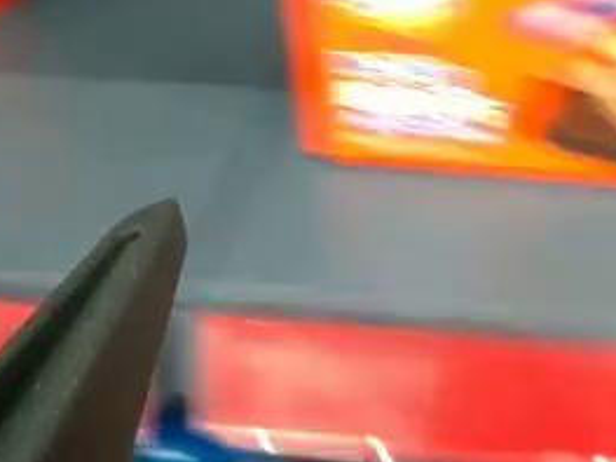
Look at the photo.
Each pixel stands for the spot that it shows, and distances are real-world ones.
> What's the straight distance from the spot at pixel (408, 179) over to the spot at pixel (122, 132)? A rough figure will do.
119 millimetres
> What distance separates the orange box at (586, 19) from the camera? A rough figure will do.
240 millimetres
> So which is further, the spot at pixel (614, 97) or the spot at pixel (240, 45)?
the spot at pixel (240, 45)
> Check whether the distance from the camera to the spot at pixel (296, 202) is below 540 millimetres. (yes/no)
yes
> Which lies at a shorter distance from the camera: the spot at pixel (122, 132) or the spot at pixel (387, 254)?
the spot at pixel (387, 254)
